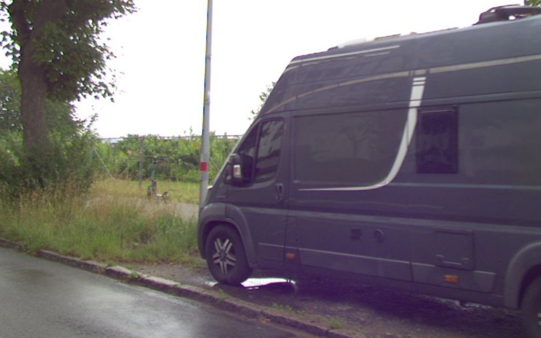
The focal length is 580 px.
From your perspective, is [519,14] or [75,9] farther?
[75,9]

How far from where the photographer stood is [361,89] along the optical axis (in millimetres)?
5477

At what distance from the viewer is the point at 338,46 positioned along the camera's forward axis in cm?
595

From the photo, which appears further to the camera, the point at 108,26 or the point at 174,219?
the point at 108,26

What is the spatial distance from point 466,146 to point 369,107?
3.48 feet

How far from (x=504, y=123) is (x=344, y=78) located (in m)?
1.76

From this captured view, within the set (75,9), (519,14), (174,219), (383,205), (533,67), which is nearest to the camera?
(533,67)

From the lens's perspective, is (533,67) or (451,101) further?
(451,101)

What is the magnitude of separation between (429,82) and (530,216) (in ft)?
4.66

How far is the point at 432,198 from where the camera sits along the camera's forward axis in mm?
4918

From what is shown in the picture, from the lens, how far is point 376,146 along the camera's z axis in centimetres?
533

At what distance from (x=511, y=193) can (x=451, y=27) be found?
159cm

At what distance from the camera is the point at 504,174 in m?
4.48

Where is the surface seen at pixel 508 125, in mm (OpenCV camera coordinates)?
(1881, -332, 4432)

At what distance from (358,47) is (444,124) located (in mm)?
1269

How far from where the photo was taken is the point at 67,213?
1130cm

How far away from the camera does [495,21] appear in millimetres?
4588

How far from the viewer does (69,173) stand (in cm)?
1245

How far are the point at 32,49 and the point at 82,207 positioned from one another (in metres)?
4.23

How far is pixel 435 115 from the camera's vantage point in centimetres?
494

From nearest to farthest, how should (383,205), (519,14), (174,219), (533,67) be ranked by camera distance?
(533,67) → (519,14) → (383,205) → (174,219)

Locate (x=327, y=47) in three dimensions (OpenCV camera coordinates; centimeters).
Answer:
(60, -125, 605)

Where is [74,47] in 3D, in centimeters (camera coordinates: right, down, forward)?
(-414, -252, 1263)
